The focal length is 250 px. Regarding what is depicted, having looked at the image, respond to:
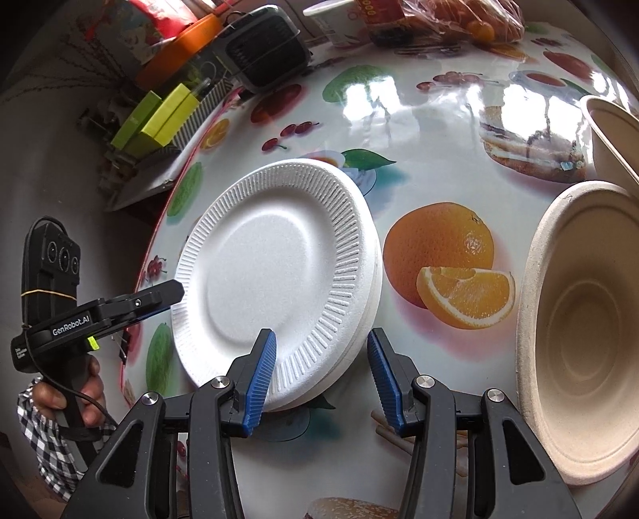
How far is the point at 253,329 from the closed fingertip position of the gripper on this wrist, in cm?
4.7

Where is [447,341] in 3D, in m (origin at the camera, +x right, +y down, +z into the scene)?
(0.065, 0.036, 0.109)

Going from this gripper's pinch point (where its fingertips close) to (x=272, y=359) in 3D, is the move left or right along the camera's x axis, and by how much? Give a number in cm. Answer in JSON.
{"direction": "left", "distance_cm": 2.4}

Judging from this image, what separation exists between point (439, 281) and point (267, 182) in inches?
5.41

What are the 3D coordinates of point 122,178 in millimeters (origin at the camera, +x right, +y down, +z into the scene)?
(-756, -359, 672)

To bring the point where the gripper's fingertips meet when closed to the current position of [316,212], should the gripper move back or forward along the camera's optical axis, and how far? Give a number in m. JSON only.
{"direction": "forward", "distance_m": 0.020}

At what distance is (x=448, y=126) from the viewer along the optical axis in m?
0.146

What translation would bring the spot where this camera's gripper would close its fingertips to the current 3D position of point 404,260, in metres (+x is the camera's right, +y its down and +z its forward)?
(0.047, -0.043, 0.004)

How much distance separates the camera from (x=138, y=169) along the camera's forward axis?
581 mm

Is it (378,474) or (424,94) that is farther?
(424,94)

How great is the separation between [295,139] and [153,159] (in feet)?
1.610

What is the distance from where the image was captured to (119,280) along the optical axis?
0.813m

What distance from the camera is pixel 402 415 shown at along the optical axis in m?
0.064

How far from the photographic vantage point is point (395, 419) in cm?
6.7

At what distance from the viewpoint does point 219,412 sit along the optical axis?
0.209 feet

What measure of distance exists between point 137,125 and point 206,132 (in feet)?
0.678

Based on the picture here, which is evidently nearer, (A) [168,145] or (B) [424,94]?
(B) [424,94]

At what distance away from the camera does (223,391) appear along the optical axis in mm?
71

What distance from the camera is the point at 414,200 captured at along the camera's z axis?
0.143m

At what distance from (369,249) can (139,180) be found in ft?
2.541

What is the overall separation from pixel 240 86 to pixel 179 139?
0.545ft

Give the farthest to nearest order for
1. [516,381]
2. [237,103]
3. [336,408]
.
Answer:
[237,103] > [336,408] > [516,381]

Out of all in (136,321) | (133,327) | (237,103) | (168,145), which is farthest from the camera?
(168,145)

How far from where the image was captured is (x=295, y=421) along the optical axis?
0.130 m

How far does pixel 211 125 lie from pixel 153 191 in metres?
0.211

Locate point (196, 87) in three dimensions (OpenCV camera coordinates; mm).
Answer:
(-299, -449, 420)

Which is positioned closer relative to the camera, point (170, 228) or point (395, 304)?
point (395, 304)
